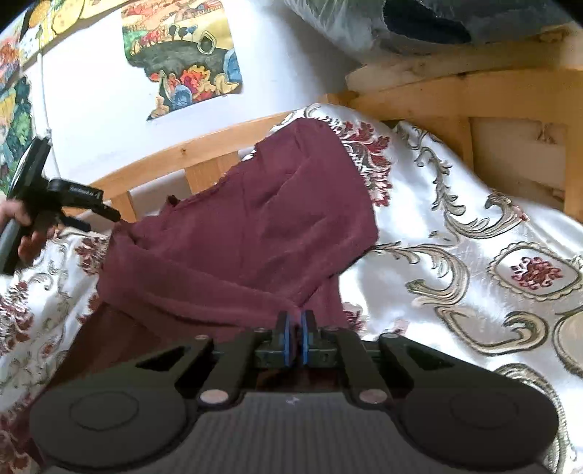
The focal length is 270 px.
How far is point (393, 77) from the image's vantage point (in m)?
0.37

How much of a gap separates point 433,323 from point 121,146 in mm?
693

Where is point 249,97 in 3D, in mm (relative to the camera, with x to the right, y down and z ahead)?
(-107, -363, 549)

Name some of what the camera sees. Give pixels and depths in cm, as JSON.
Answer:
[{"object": "patterned white bedspread", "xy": [473, 255], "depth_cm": 18.7}, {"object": "maroon garment", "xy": [254, 233], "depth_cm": 30.9}]

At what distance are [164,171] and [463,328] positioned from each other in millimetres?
572

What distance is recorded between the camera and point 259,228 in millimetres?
297

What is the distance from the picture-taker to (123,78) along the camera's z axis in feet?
1.48

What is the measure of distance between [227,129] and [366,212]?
38.7cm

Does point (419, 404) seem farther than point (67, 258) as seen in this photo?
No

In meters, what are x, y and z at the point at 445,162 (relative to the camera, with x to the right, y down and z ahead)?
(0.172, -0.104, 0.260)

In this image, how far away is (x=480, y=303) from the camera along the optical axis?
138mm

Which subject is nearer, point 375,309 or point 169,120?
point 375,309

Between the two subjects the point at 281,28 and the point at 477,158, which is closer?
the point at 477,158

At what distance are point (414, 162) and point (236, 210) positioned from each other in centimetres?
24.8

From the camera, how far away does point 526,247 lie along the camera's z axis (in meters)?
0.15

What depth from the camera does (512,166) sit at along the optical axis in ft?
0.72

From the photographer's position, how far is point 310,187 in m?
0.28

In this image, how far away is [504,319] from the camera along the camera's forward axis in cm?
11.1
